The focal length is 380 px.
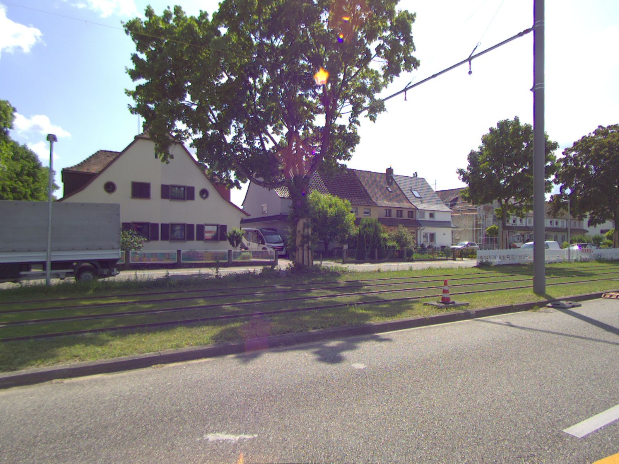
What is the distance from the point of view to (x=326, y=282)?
44.9 feet

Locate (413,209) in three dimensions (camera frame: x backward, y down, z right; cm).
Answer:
(-4796, -268, 1287)

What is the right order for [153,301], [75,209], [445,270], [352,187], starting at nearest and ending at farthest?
[153,301] → [75,209] → [445,270] → [352,187]

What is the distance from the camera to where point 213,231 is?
3057 centimetres

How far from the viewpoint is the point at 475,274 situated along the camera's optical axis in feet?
57.3

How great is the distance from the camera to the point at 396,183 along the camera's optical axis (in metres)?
50.7

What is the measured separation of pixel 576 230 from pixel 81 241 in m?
81.0

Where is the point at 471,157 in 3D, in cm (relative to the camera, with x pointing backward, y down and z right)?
(-2738, -505, 1132)

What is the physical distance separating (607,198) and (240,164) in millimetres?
34230

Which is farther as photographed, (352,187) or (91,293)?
(352,187)

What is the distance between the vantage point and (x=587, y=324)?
7126 mm

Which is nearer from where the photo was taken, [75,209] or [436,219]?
[75,209]

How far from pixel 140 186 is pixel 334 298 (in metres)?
21.3

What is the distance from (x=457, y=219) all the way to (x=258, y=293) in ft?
168

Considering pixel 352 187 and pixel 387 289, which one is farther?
pixel 352 187

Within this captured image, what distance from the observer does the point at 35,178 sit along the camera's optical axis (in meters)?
38.2

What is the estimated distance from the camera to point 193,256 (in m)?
27.0

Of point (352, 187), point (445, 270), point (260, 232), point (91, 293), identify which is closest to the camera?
point (91, 293)

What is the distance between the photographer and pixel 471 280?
47.8 ft

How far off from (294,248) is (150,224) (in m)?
14.0

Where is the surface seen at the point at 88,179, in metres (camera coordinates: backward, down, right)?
(-24.72, -3.33, -14.70)

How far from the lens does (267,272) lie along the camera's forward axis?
15184 mm

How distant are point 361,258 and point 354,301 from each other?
2091 centimetres
